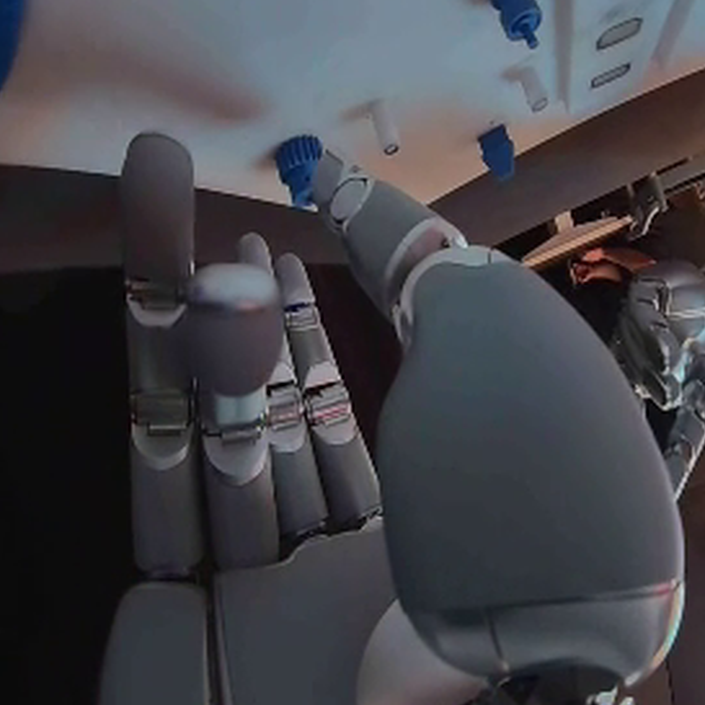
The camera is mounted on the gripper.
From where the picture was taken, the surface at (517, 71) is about 13.0 centimetres away.
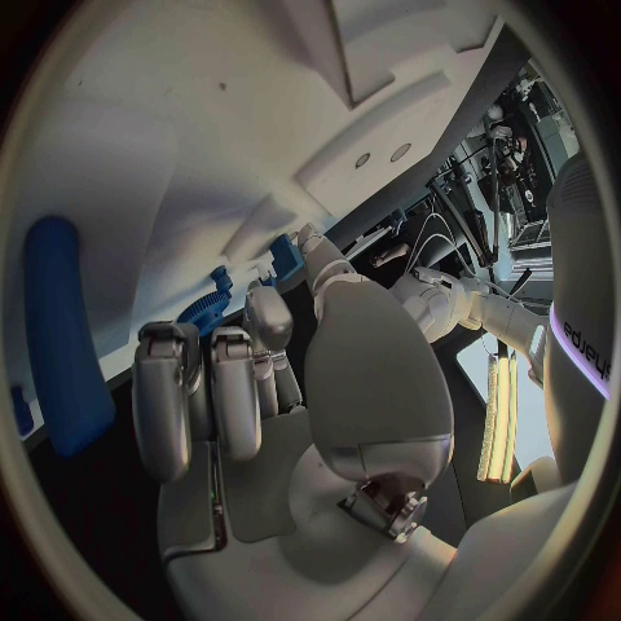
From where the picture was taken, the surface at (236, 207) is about 8.3 centimetres away.
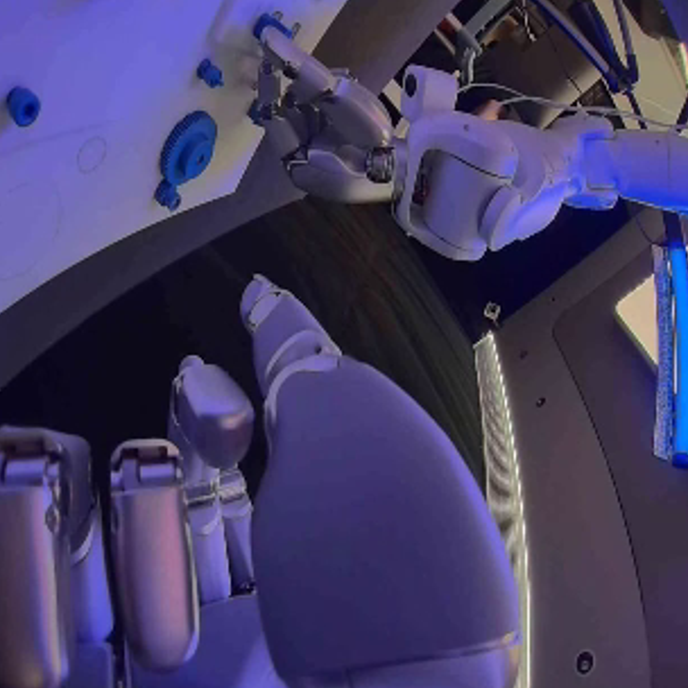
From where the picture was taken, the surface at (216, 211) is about 40.8 centimetres away.
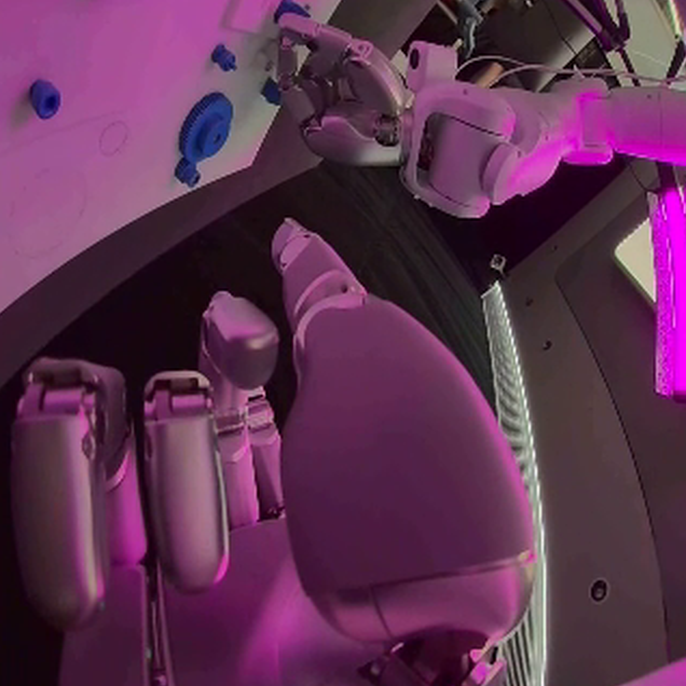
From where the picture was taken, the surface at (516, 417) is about 157.6 centimetres away.
